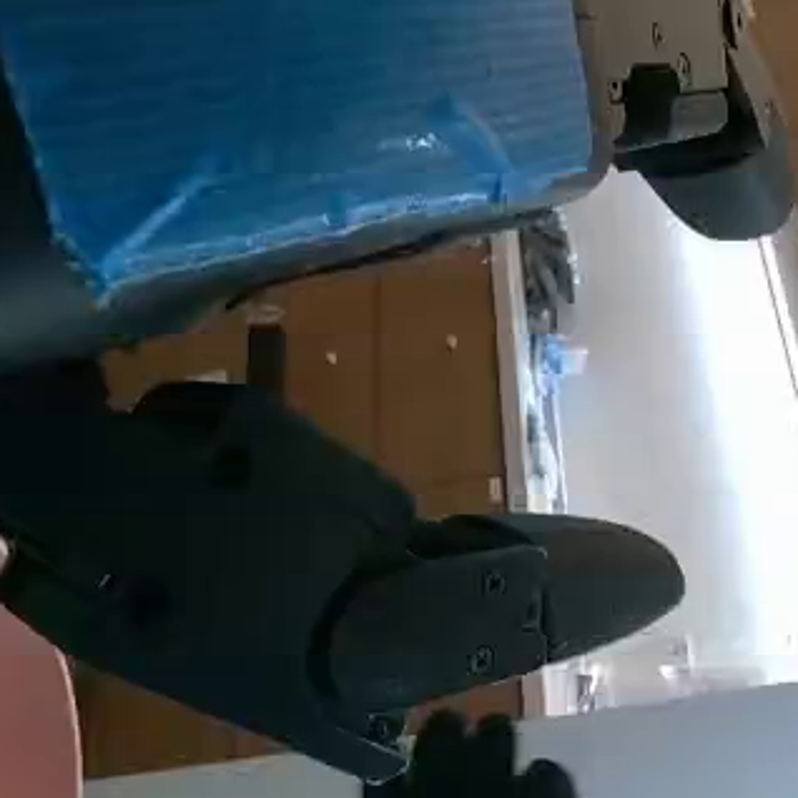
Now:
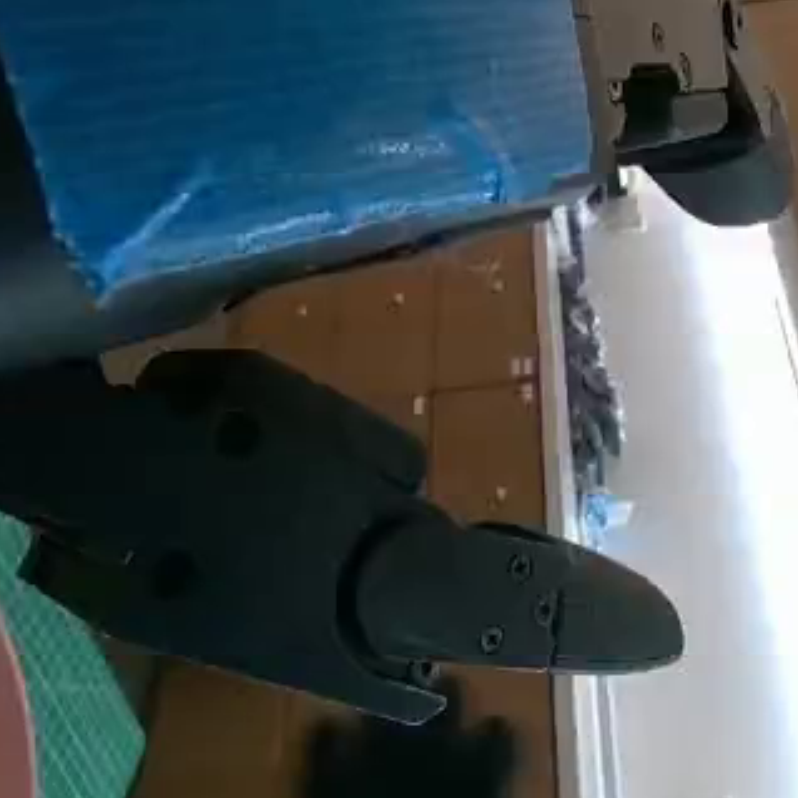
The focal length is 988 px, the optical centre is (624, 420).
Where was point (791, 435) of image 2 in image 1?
[749, 278]
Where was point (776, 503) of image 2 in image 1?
[734, 347]
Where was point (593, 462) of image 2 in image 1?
[547, 309]
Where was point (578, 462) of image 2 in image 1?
[531, 310]
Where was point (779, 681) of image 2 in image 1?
[735, 523]
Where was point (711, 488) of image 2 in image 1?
[668, 333]
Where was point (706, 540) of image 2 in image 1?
[663, 386]
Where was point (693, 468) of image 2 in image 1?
[650, 313]
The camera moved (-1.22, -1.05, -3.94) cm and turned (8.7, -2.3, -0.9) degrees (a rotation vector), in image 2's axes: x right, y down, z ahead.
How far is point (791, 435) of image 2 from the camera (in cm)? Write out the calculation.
Match in image 1: (749, 278)
Lens distortion: small
With the camera's turn undone = (749, 278) rotated by (-8.7, 2.3, 0.9) degrees = (789, 431)
Parallax in y = 431 − 435 = -4 px, too small to triangulate
Depth ≈ 256.5 cm
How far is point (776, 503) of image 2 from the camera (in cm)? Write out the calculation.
Match in image 1: (734, 347)
Lens distortion: small
With the camera's turn undone = (734, 347) rotated by (-8.7, 2.3, 0.9) degrees = (774, 499)
Parallax in y = 499 − 503 = -4 px, too small to triangulate
Depth ≈ 245.9 cm
